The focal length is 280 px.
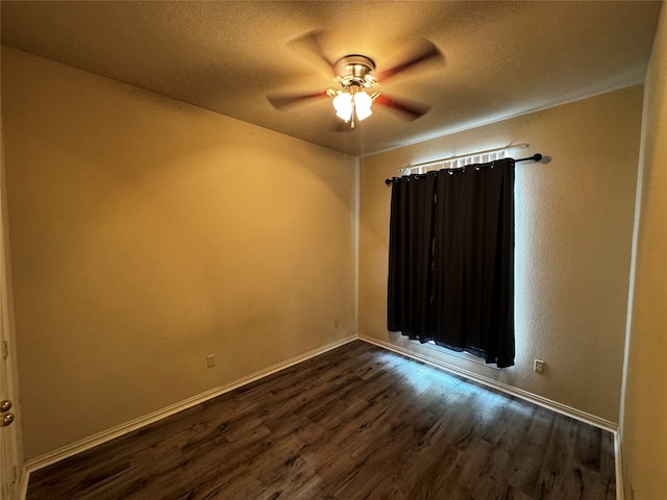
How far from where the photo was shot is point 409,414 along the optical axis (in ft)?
7.45

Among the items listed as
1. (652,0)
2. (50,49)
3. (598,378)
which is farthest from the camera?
(598,378)

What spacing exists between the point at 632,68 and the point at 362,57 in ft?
5.48

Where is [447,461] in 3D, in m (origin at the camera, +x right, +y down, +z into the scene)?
(0.74, 1.37, 1.80)

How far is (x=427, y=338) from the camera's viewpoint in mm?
3043

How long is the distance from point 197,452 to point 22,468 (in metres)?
0.95

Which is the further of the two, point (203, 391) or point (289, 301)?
point (289, 301)

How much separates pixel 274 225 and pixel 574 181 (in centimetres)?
259

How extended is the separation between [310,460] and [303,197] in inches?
93.5

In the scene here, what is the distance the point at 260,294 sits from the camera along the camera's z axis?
2.81 meters

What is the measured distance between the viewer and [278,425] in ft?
6.99

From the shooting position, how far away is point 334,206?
3473 millimetres

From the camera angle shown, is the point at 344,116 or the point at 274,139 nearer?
the point at 344,116

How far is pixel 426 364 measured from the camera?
312 centimetres

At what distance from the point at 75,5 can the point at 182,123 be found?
96 cm

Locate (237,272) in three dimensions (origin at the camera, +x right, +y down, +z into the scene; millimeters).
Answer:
(-908, 211, 2633)

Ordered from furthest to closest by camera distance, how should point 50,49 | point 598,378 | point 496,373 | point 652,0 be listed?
point 496,373 > point 598,378 > point 50,49 > point 652,0

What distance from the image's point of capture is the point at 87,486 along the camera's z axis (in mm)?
1620

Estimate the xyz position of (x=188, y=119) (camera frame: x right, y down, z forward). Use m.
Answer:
(-1.18, -1.06, 2.28)

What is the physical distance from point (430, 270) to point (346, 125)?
171cm

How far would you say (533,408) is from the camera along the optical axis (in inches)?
91.4

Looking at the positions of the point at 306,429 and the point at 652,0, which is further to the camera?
the point at 306,429

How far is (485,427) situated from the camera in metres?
2.11
